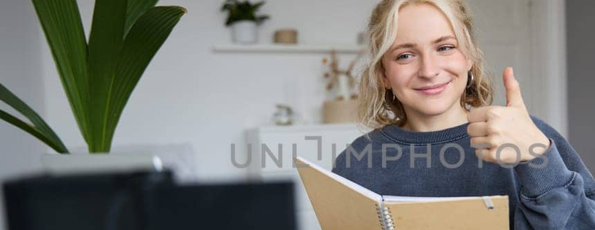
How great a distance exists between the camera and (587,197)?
100 cm

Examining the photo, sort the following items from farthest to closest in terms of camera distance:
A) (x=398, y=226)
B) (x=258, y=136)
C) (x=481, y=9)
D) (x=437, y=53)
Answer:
1. (x=481, y=9)
2. (x=258, y=136)
3. (x=437, y=53)
4. (x=398, y=226)

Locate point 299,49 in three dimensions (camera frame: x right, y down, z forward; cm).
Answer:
(2, -37, 394)

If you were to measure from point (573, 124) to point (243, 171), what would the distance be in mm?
2242

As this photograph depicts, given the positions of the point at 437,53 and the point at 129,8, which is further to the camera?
the point at 129,8

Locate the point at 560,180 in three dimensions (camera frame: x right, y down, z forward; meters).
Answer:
(0.38, 0.09, 0.94)

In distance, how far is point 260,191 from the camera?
1.28 ft

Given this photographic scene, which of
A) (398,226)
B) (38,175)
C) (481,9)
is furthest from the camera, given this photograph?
(481,9)

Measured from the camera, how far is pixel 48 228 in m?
0.43

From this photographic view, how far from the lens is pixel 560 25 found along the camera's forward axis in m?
4.47

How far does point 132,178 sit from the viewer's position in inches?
16.2

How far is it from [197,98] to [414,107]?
272 centimetres

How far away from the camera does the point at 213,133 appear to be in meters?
3.88

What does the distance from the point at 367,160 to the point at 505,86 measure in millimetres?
371

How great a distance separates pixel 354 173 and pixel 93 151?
532mm

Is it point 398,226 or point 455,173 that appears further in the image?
point 455,173

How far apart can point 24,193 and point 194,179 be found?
0.11 meters

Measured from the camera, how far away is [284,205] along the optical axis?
1.28 feet

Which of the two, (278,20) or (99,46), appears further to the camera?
(278,20)

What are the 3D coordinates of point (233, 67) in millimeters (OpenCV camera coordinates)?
(-348, -260, 3909)

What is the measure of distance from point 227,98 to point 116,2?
2596mm

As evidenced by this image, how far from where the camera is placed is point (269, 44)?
388 centimetres

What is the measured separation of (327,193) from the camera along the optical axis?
99cm
